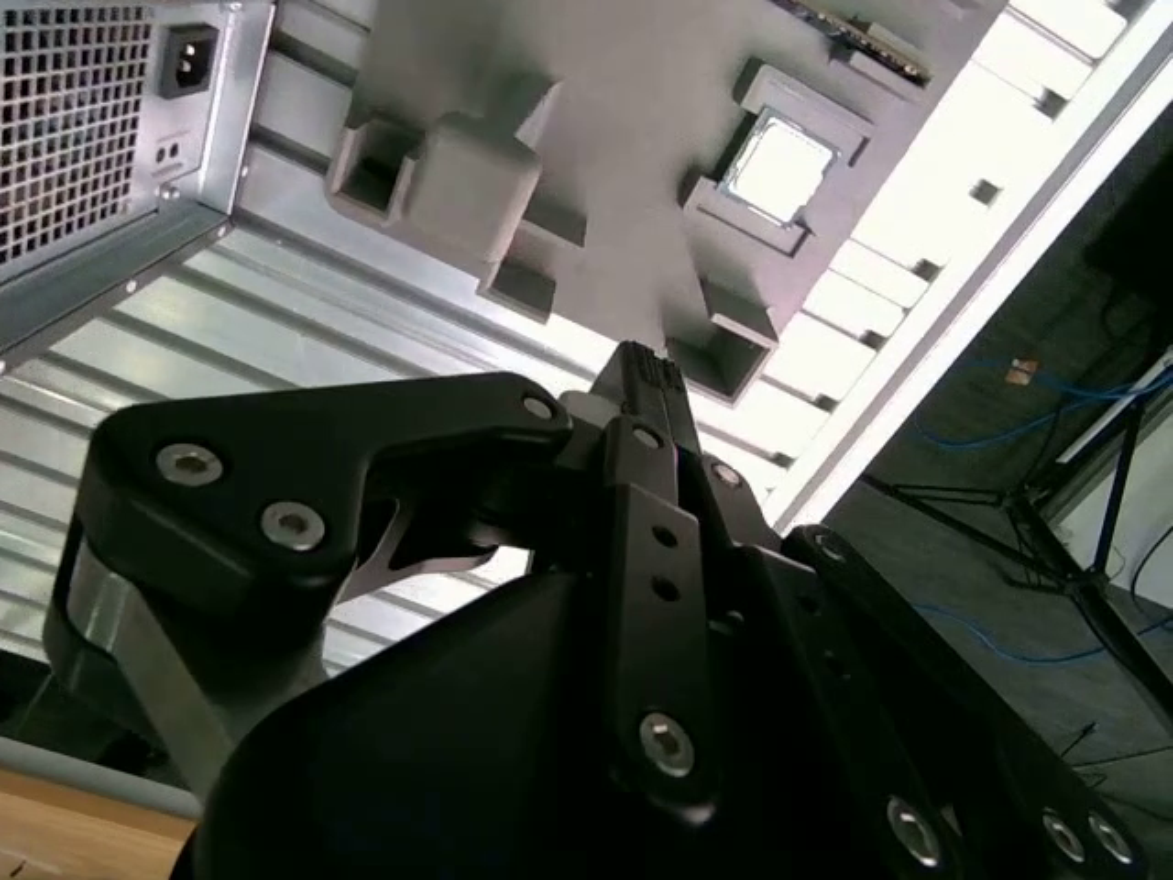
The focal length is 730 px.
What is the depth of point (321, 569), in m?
0.071
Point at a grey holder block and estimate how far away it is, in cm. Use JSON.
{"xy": [723, 367], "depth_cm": 34.2}
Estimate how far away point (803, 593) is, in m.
0.096
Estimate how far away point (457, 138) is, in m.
0.175
